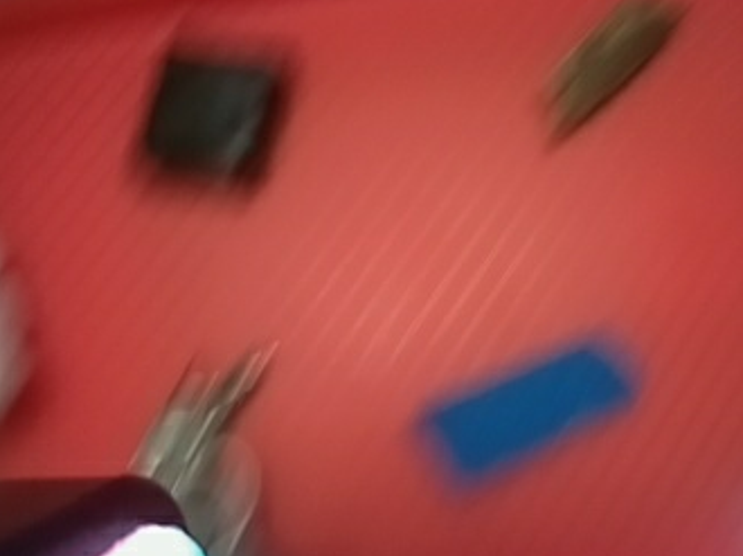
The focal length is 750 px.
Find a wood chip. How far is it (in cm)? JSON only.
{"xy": [611, 57], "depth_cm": 27.0}
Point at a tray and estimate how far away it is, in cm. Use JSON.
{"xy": [723, 271], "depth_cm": 26.6}
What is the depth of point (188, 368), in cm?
25.0
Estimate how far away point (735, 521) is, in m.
0.25
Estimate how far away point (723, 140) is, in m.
0.27
